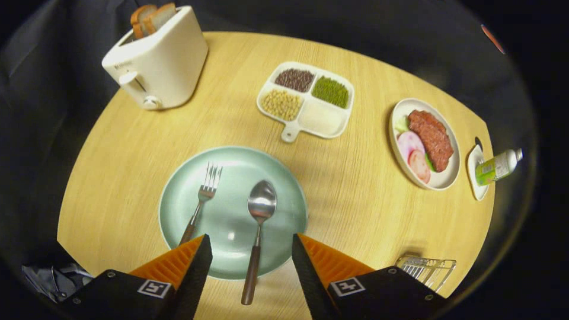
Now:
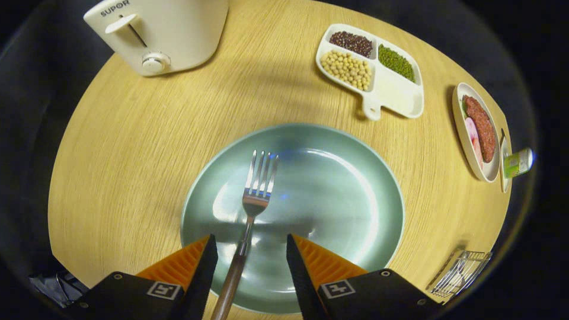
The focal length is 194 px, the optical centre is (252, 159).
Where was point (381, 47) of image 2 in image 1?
[320, 79]
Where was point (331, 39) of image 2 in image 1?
[277, 78]
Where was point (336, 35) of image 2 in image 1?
[282, 74]
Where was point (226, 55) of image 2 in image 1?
[200, 95]
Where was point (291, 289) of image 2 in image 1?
[227, 258]
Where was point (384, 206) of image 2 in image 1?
[294, 201]
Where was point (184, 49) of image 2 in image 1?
[170, 93]
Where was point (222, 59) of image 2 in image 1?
[198, 98]
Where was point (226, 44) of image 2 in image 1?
[202, 85]
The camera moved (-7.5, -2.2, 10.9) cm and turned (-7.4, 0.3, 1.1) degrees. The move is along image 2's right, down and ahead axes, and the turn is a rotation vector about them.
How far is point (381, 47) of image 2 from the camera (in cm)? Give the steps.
Same point in image 1: (320, 79)
Lens distortion: too large to triangulate
Depth by eye ≈ 21.3 cm
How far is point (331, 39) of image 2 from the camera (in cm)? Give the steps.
Same point in image 1: (277, 78)
Lens distortion: too large to triangulate
Depth by eye ≈ 22.1 cm
